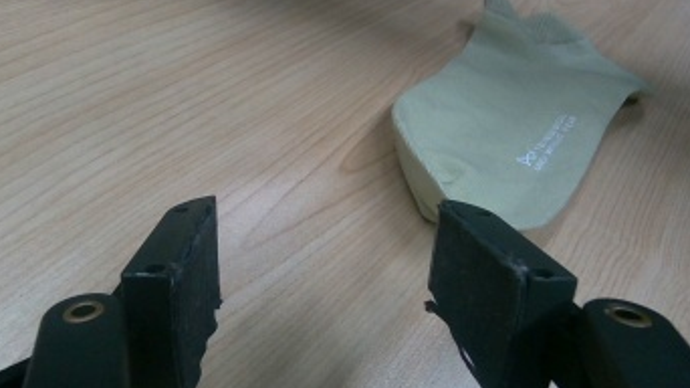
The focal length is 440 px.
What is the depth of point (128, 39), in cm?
18.5
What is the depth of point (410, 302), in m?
0.14
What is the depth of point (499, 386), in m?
0.08
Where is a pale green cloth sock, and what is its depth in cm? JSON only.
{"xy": [501, 122], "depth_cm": 19.6}
